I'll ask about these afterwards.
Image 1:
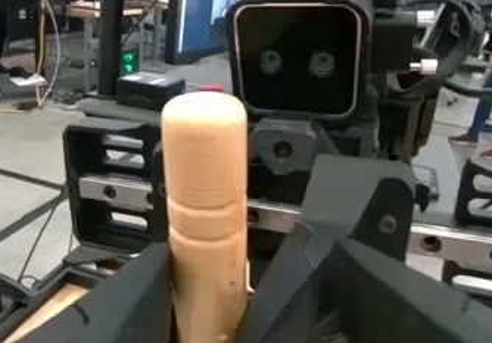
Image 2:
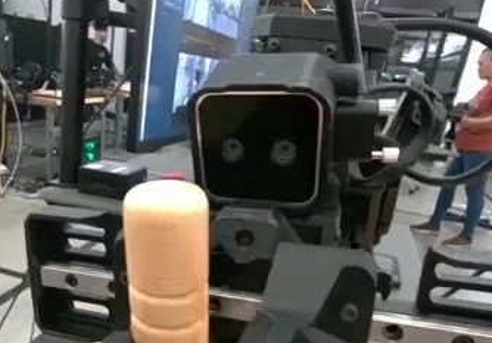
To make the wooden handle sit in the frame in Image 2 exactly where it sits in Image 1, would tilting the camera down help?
Yes
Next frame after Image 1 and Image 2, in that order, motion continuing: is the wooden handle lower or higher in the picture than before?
Lower
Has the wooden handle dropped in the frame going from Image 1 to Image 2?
Yes
